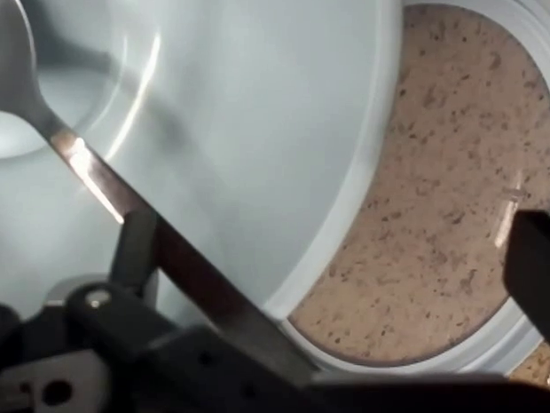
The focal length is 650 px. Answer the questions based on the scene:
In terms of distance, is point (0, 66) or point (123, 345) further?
point (0, 66)

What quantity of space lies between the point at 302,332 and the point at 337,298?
0.020 metres

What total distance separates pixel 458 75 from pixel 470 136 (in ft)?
0.088

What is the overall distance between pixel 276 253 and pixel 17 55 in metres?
0.090

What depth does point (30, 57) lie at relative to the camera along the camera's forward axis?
174 millimetres

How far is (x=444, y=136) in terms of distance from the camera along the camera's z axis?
0.905 ft

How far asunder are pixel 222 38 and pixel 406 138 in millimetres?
108

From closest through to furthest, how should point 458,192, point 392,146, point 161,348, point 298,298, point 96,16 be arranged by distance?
point 161,348
point 298,298
point 96,16
point 392,146
point 458,192

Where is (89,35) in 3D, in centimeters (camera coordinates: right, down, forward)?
(-5.8, -5.4, 19.7)

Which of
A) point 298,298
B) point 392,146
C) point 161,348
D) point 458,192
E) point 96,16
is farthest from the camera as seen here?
point 458,192

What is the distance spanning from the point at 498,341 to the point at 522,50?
12.9 centimetres

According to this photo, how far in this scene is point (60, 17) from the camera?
0.630 ft

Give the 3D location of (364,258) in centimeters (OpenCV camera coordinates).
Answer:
(3.6, 2.1, 27.2)

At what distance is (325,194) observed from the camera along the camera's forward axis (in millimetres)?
167

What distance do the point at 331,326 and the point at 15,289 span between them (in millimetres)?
135

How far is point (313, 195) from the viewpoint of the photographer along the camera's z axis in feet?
0.555

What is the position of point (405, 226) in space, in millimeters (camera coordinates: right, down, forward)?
(54, 8, 278)

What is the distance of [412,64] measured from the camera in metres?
0.261

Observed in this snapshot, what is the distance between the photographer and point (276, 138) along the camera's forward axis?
179 mm

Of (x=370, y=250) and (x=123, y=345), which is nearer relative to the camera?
(x=123, y=345)

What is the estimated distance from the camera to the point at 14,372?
4.07 inches

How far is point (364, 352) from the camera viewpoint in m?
0.283
